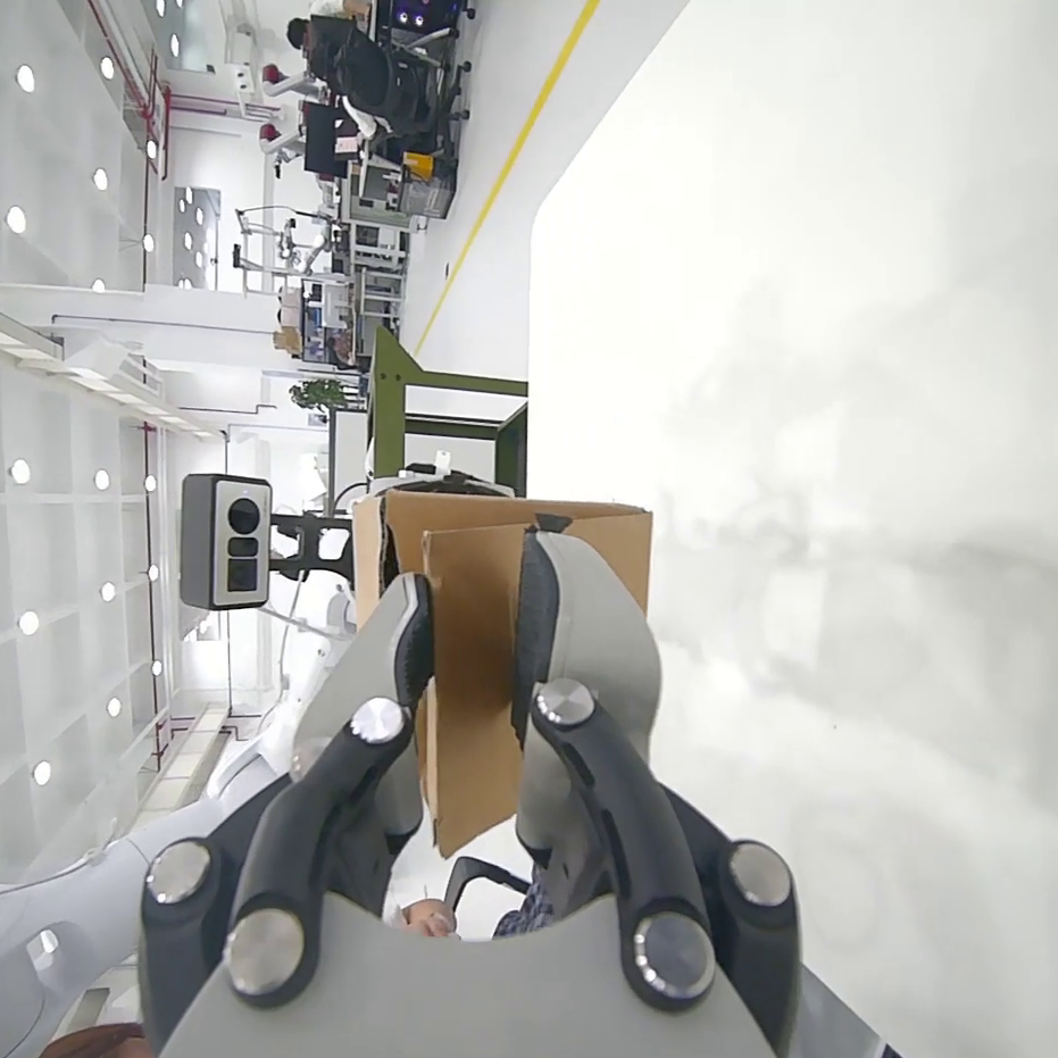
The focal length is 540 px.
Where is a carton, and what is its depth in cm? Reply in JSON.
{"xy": [465, 543], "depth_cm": 12.6}
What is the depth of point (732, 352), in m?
0.327
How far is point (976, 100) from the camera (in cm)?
18.1
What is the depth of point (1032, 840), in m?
0.180
